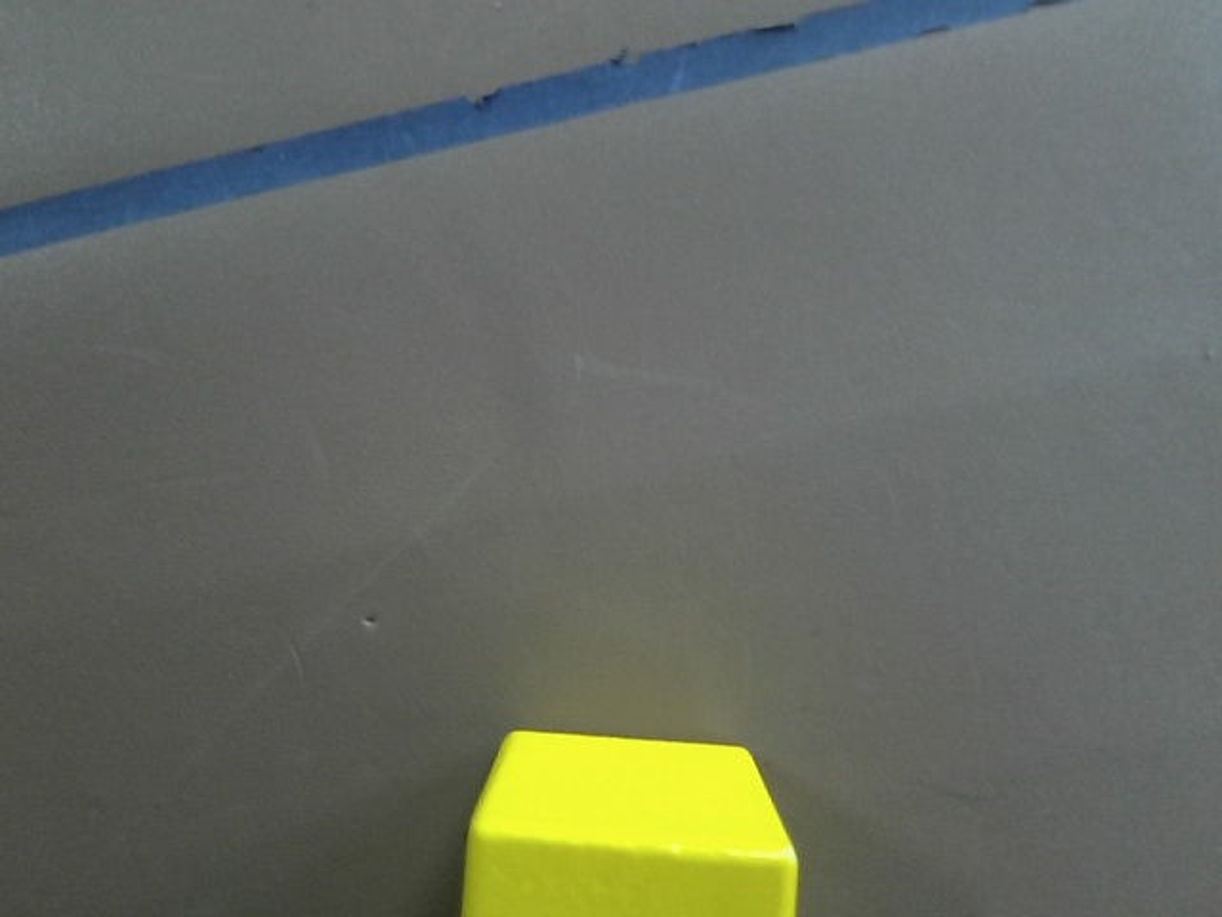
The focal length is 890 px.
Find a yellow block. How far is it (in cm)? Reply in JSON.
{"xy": [592, 826], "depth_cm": 13.7}
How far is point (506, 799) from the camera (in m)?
0.14
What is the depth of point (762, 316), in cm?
18.3
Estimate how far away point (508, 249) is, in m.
0.18
